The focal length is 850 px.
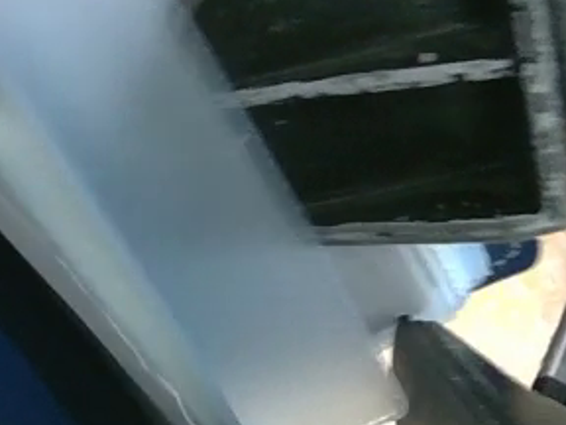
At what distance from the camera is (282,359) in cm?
13.0

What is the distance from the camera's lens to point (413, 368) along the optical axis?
0.438ft

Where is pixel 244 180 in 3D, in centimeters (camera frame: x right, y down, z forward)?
(-0.6, -0.5, 12.1)

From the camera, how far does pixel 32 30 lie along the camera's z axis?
107mm

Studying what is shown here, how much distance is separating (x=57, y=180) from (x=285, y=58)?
3.5 cm

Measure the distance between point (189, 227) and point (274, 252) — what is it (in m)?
0.013

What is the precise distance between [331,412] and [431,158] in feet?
0.144

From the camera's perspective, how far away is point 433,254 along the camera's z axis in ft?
0.456

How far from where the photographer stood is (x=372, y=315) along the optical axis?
0.452 ft

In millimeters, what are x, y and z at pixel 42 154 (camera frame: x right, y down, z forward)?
(-31, -7, 109)

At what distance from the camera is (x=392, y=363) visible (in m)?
0.146

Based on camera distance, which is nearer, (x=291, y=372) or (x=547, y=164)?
(x=547, y=164)

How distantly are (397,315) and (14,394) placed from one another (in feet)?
0.222

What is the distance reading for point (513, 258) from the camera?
153 millimetres

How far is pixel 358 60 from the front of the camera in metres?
0.114

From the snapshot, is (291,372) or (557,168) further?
(291,372)

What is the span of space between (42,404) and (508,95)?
70mm

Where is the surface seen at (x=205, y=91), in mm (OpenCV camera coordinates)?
(-11, -17, 117)

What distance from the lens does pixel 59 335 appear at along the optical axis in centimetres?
11.8

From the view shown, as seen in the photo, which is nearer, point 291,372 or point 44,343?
point 44,343

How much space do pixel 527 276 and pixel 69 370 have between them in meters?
0.315
